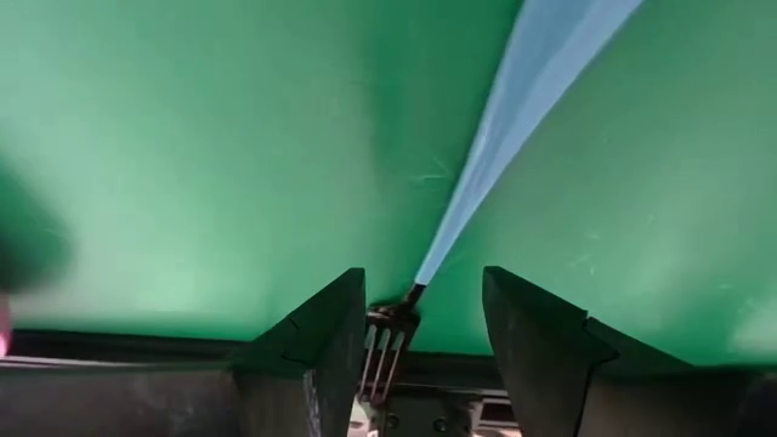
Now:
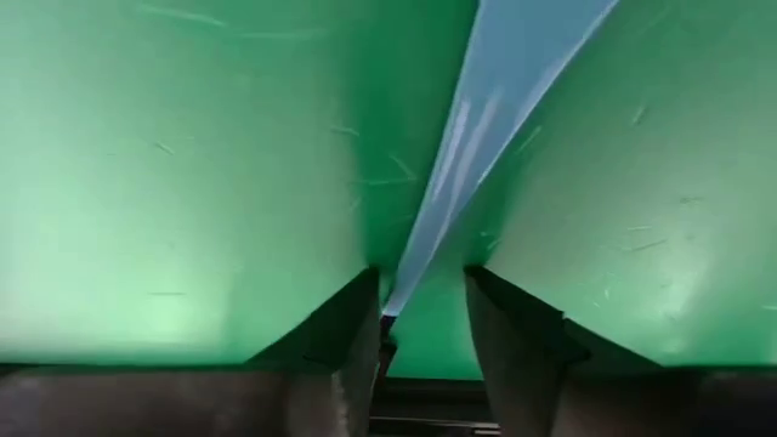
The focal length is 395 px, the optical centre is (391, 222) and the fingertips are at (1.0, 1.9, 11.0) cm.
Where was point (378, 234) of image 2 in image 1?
[411, 220]
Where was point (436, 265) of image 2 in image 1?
[460, 243]
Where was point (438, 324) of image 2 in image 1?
[456, 301]
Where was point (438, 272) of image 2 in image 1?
[461, 250]
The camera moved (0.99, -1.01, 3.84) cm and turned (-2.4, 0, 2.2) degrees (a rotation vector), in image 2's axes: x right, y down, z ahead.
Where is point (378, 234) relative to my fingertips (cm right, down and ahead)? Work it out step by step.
In image 1: (411, 220)
Lens distortion: small
With the camera's turn undone = (411, 220) rotated by (2.4, 0, -2.2) degrees = (411, 203)
Disparity in x = 411 - 378 = 33 px
Pixels from centre = 411 - 391 = 20 px
Depth = (focal length · move right - pixels from centre · move ahead) / disparity = (395 · 0.99 - 20 · 3.84) / 33 = (391.05 - 76.8) / 33 = 314.25 / 33 = 9.5 cm
Right of the camera = (x - centre x) · depth / focal length = (378 - 391) · 9.5 / 395 = -0.3 cm
Down from the camera = (y - centre y) · depth / focal length = (234 - 222) · 9.5 / 395 = 0.3 cm
Offset = (right, down, depth) - fingertips = (-0.3, 0.3, 9.5) - (1.0, 1.9, 11.0) = (-1.3, -1.6, -1.5) cm
Would closing now pinch that exact spot? no
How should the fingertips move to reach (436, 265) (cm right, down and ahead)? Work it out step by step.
In image 1: (460, 243)
Lens distortion: small
With the camera's turn undone = (460, 243) rotated by (2.4, 0, -2.2) degrees = (460, 224)
Disparity in y = 224 - 265 = -41 px
Pixels from centre = 224 - 222 = 2 px
Depth = (focal length · move down - pixels from centre · move ahead) / disparity = (395 · (-1.01) - 2 · 3.84) / (-41) = (-398.95 - 7.68) / (-41) = -406.63 / (-41) = 9.9 cm
Right of the camera = (x - centre x) · depth / focal length = (436 - 391) · 9.9 / 395 = 1.1 cm
Down from the camera = (y - centre y) · depth / focal length = (265 - 222) · 9.9 / 395 = 1.1 cm
Offset = (right, down, depth) - fingertips = (1.1, 1.1, 9.9) - (1.0, 1.9, 11.0) = (0.1, -0.8, -1.1) cm
Would closing now pinch that exact spot? maybe
